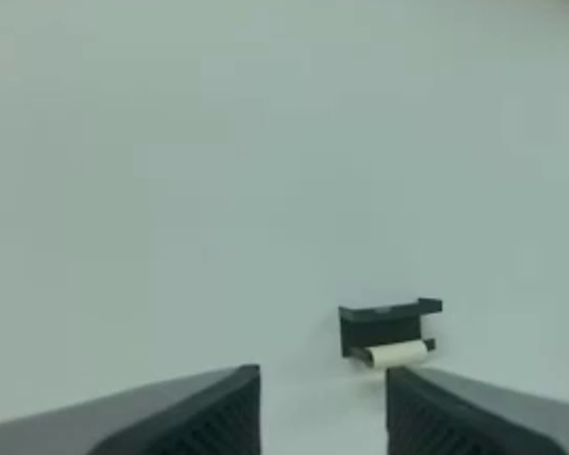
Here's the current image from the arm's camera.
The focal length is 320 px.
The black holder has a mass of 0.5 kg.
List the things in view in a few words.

Two gripper fingers, a black holder with a cream roller, a pale surface

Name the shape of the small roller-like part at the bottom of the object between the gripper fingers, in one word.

Cylinder

Which has more distance from the camera: the surface at (472,43) or the surface at (447,221)?

The surface at (472,43), by depth.

Hey, which is nearer the camera, the surface at (280,432) or the surface at (218,9)?

The surface at (280,432) is the nearer one.

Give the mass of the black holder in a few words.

0.5 kg

Say the depth of the surface at (362,117).

63.9 centimeters or so.

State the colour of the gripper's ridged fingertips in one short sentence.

The ridged fingertips are black.

How far is the black holder near (390,320) from where the picture was taken?

Looks like 56.9 centimeters.

